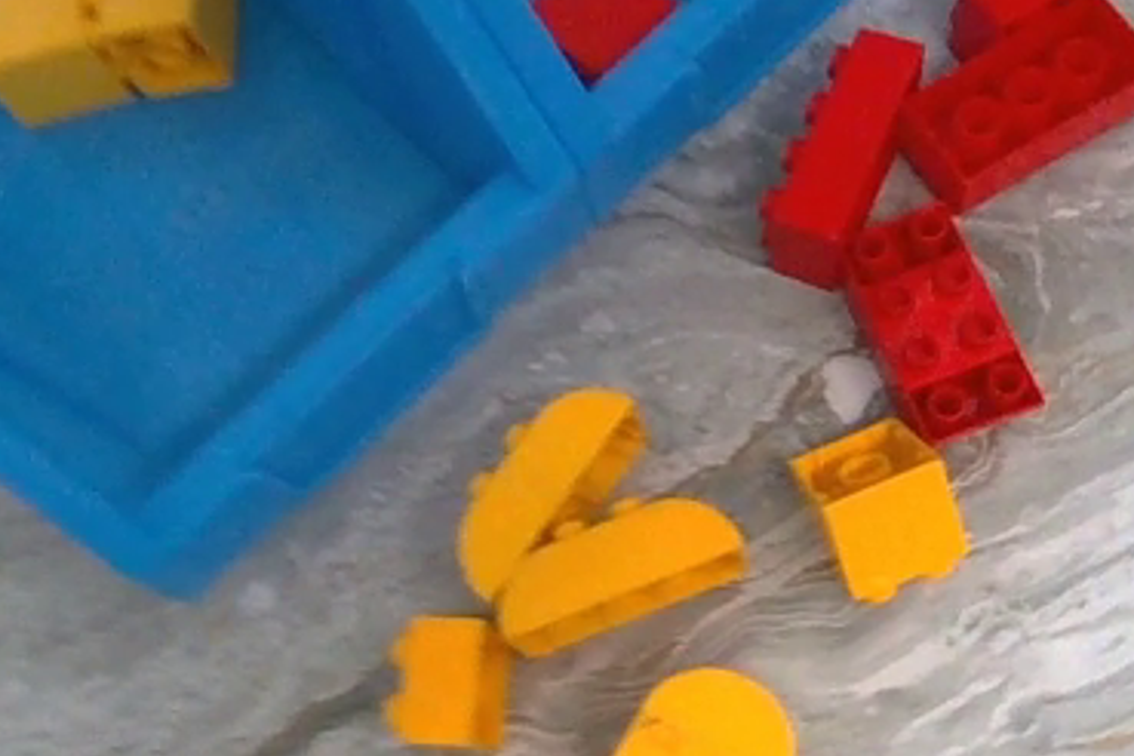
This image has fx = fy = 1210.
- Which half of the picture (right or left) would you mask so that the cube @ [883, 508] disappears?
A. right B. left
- A
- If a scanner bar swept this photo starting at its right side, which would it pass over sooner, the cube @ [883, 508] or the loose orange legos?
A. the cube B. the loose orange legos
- A
